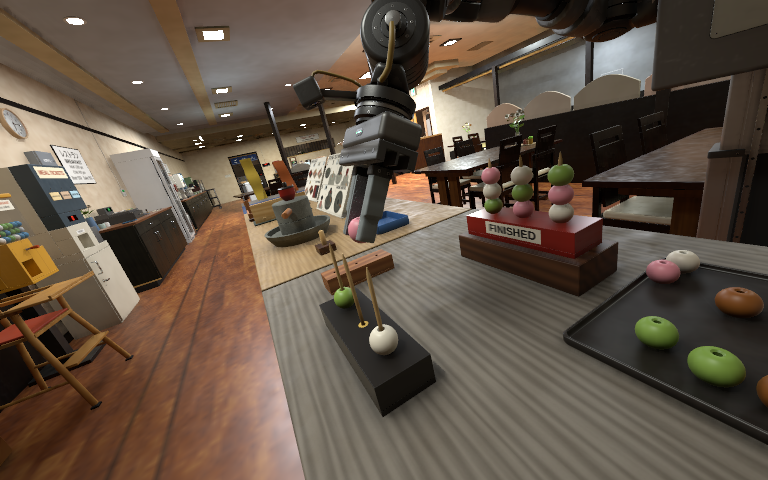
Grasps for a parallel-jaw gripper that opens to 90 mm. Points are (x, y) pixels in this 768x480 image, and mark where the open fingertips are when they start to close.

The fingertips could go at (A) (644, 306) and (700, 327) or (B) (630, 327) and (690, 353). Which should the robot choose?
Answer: B

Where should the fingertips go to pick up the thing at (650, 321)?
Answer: [[621, 332], [694, 350]]

